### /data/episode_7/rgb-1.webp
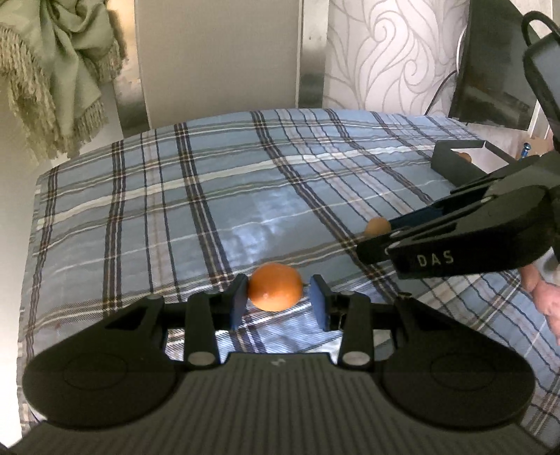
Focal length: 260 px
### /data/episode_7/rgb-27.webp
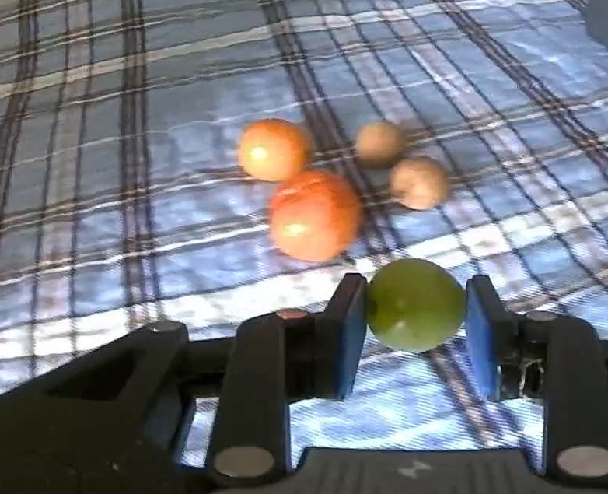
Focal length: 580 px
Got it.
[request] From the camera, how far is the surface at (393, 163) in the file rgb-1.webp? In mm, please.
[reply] About 327 mm
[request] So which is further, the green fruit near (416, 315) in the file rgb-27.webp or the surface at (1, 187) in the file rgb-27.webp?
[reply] The surface at (1, 187) in the file rgb-27.webp
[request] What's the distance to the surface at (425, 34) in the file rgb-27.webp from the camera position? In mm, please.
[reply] About 372 mm
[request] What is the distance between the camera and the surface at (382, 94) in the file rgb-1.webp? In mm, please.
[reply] About 601 mm
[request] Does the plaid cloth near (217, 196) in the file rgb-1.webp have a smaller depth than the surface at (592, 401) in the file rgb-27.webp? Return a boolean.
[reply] False
